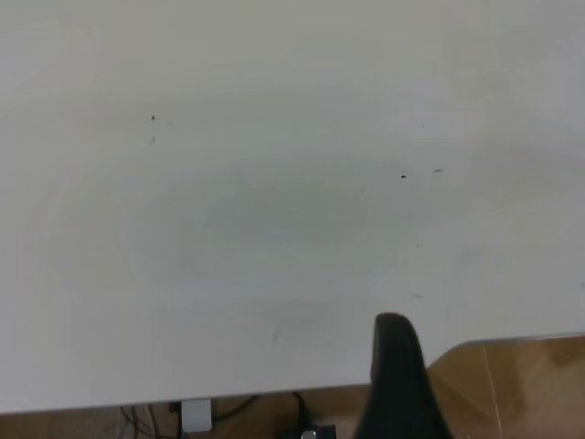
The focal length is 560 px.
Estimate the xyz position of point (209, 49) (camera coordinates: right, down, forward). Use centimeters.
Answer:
(-7.8, -15.4, 49.2)

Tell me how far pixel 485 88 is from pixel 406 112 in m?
0.073

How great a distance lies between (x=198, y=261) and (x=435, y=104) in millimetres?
236

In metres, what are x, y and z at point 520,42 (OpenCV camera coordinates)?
(0.195, -0.161, 0.496)

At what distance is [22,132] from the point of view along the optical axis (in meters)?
0.465

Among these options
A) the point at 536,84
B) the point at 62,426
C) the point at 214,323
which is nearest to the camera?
the point at 214,323

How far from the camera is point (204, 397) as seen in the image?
0.399m

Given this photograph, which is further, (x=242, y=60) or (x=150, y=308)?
(x=242, y=60)

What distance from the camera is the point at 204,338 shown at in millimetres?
411

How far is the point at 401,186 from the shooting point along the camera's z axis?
451mm

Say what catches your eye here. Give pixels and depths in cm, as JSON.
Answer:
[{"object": "wooden floor", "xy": [521, 384], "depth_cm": 122.7}]

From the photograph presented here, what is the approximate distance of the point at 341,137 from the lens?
465 mm

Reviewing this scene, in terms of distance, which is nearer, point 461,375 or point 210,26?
point 210,26

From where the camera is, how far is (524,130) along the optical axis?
0.468 metres

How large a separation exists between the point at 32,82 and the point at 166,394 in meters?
0.287

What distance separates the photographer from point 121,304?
41.9cm

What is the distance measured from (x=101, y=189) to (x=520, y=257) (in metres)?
0.332

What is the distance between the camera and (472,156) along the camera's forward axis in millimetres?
460
